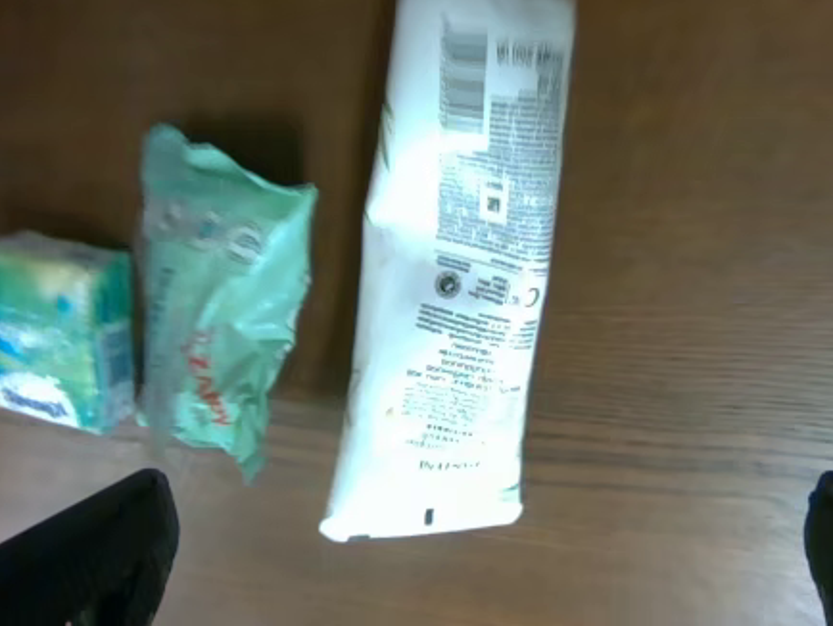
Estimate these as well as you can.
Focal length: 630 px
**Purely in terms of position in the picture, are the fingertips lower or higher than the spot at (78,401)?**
lower

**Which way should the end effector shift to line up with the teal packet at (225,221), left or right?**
left

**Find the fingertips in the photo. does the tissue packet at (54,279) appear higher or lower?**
higher

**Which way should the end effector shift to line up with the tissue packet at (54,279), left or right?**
left

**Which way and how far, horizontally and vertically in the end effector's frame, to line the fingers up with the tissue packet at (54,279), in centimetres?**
left 16.4 cm, down 2.7 cm

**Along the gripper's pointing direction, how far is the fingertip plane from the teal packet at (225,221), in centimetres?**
12.3 cm

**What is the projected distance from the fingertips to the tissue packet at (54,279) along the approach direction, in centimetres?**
14.2 cm

